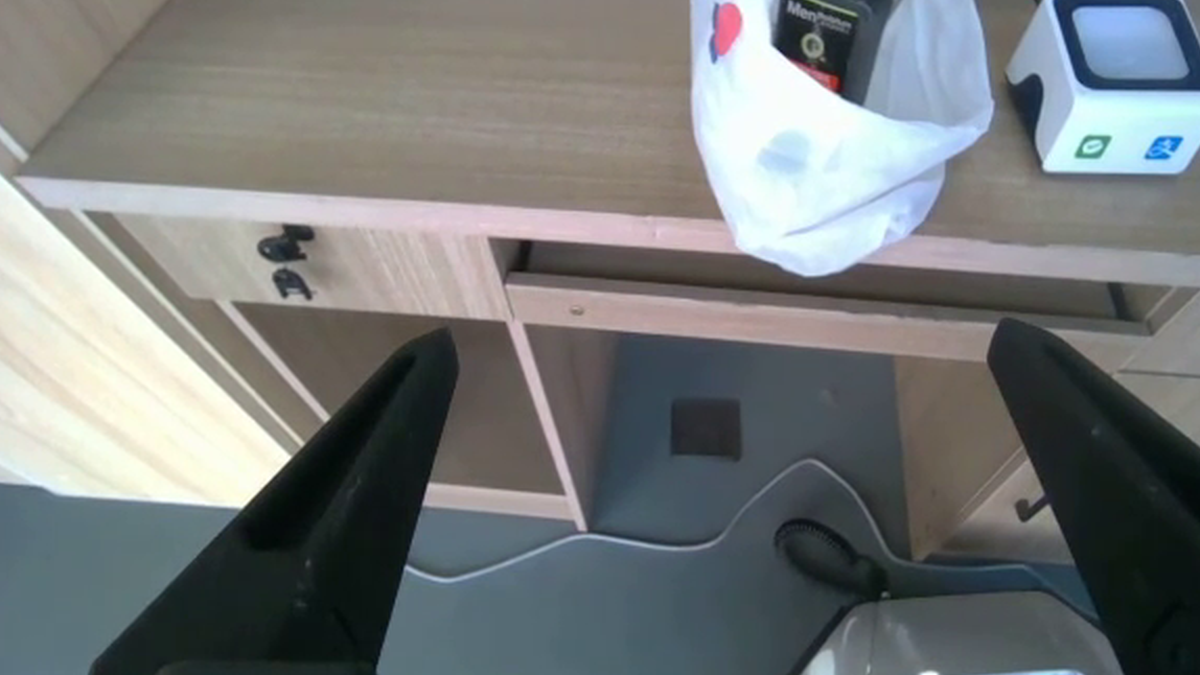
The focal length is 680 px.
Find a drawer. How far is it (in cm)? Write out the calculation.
Pixel: (371, 270)
Edge pixels: (153, 255), (501, 279)
Span in the image = sqrt((501 - 153)^2 + (279 - 255)^2) = 349 px
Real span: about 27.4 cm
Distance = focal length * real span / span in the image = 680 * 27.4 / 349 = 53.4 cm
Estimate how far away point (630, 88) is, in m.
0.495
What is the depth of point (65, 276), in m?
0.533
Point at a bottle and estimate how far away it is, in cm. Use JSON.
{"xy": [831, 36], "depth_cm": 40.8}
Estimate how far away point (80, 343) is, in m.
0.615
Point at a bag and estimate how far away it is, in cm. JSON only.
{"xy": [826, 166], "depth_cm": 34.2}
